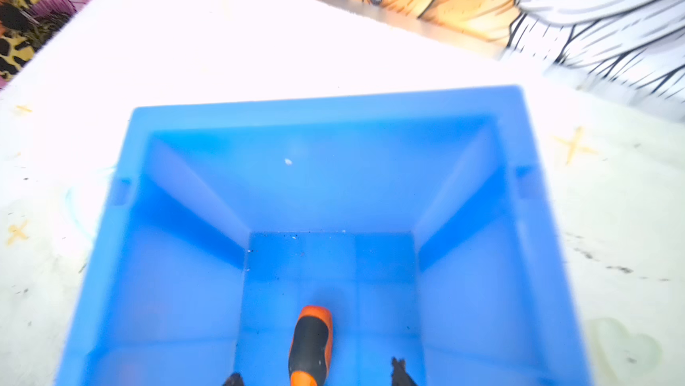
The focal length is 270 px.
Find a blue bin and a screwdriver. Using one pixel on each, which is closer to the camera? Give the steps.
Blue bin: pixel (337, 225), depth ≈ 19.2 cm
Screwdriver: pixel (308, 354), depth ≈ 15.4 cm
Comparison: 15.4 < 19.2
Closer: screwdriver
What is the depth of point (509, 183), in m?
0.086
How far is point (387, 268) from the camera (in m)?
0.190
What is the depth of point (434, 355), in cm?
15.8
